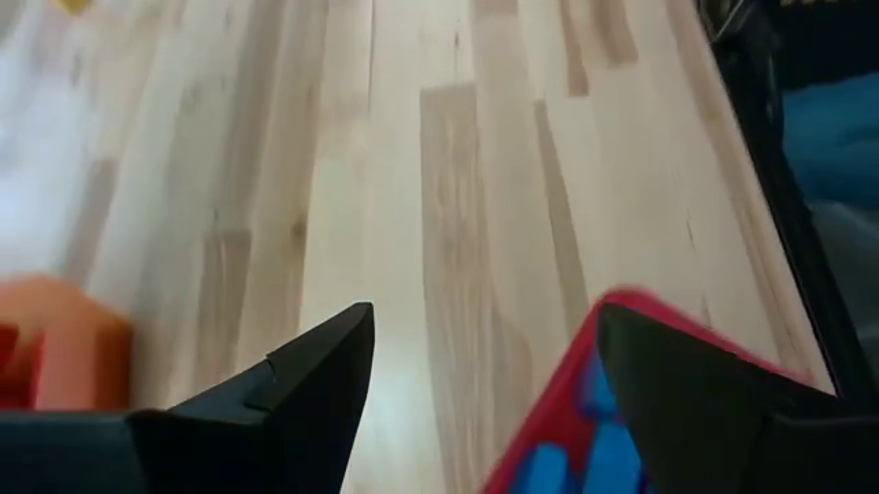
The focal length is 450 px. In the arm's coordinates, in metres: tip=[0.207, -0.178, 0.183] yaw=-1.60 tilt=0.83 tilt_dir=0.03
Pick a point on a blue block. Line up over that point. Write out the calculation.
Blue block: pixel (611, 450)
Going straight down, the gripper lands at: (481, 418)
Error right in the picture ≈ 0.065 m
Error up in the picture ≈ -0.020 m
Picture right, in the arm's axes = (cos(yaw), sin(yaw)) = (cos(-1.60), sin(-1.60)) = (-0.029, -1.000)
Picture up, in the arm's axes = (-sin(yaw), cos(yaw)) = (1.000, -0.029)
Move = error right × picture right + error up × picture up = 0.065 × (-0.029, -1.000) + (-0.020) × (1.000, -0.029) = (-0.022, -0.064) m
Goal = tip + move = (0.207, -0.178) + (-0.022, -0.064) = (0.185, -0.242) m
Length of the move = √((-0.022)² + (-0.064)²) = 0.068 m
Lined up to begin with (within 0.02 m)? 0.068 ≥ 0.02, so no
